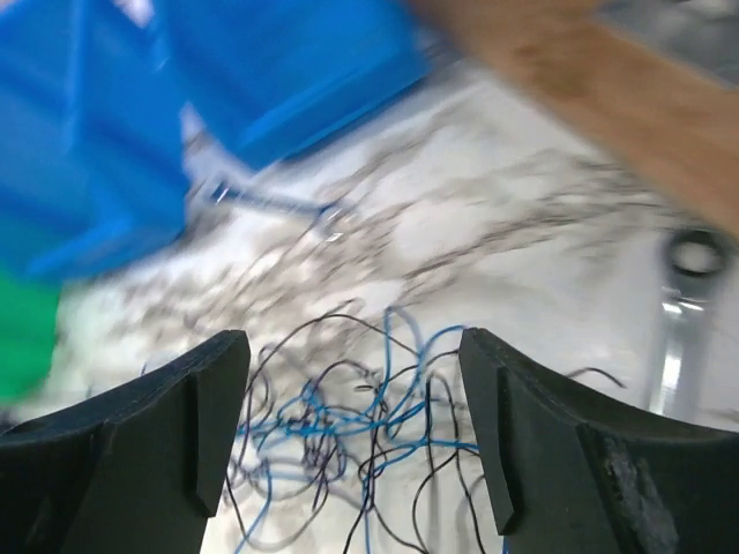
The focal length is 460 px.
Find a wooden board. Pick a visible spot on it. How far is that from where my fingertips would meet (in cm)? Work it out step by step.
Where the fingertips would meet: pixel (354, 339), depth ≈ 14.9 cm
Wooden board: pixel (667, 120), depth ≈ 24.8 cm
Ahead = object depth - fingertip depth = 24.8 - 14.9 = 9.9 cm
Right of the fingertips ≈ 17.0 cm
Down from the fingertips ≈ -10.8 cm
Straight-line distance = sqrt(ahead^2 + right^2 + down^2) = sqrt(9.9^2 + 17.0^2 + (-10.8)^2) = 22.4 cm
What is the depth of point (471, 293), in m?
0.280
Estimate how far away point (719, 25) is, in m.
0.246
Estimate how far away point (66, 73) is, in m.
0.450
